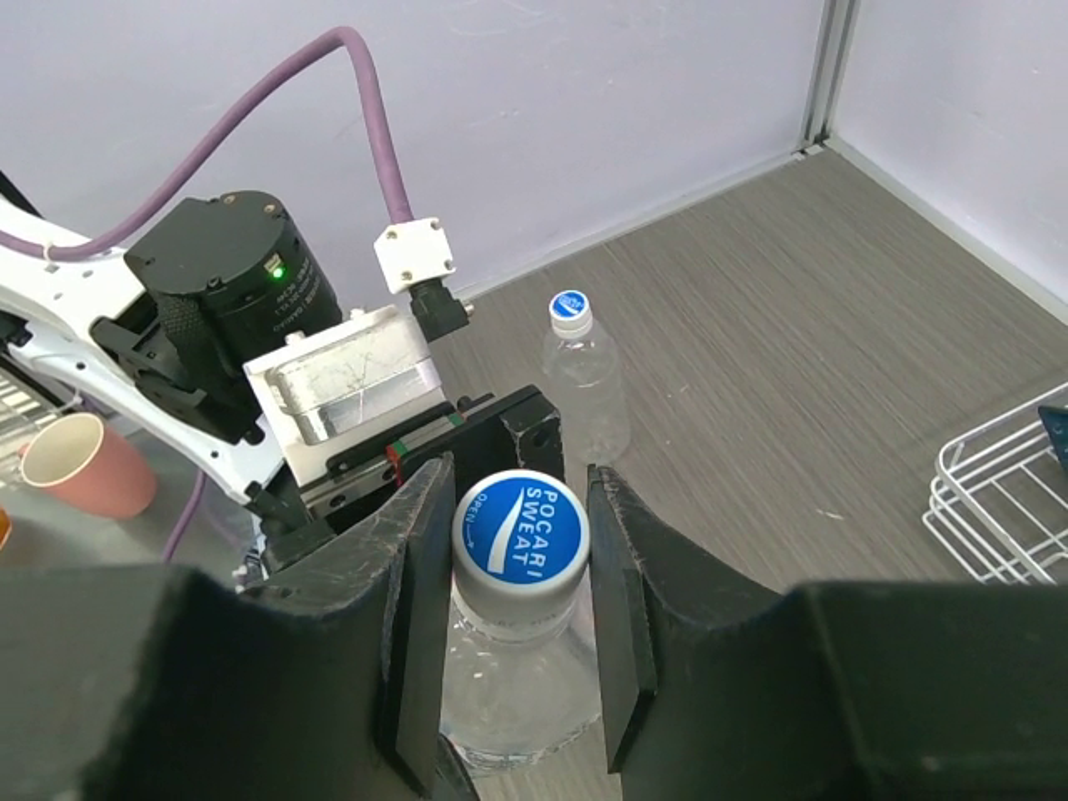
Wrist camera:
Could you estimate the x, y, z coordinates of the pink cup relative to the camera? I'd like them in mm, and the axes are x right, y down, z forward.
-466, 61, 655
